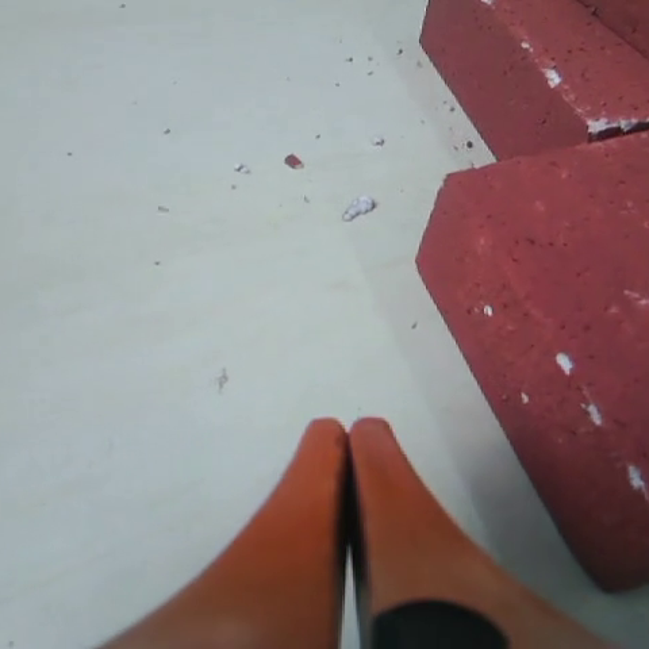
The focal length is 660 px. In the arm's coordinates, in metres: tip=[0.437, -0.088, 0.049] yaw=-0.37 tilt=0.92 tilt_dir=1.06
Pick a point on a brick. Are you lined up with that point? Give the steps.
Brick: pixel (599, 276)
Where the gripper would land if it went straight down: (298, 551)
Offset right in the picture: about 0.076 m
Offset up in the picture: about 0.065 m
Picture right, in the arm's axes = (cos(yaw), sin(yaw)) = (cos(-0.37), sin(-0.37)) = (0.932, -0.362)
Picture up, in the arm's axes = (-sin(yaw), cos(yaw)) = (0.362, 0.932)
Move = offset right * picture right + offset up * picture up = 0.076 * (0.932, -0.362) + 0.065 * (0.362, 0.932) = (0.094, 0.033) m
Goal = tip + move = (0.437, -0.088) + (0.094, 0.033) = (0.531, -0.055) m
Length of the move = sqrt(0.094^2 + 0.033^2) = 0.100 m
Lined up (within 0.02 m)? 0.100 >= 0.02, so no
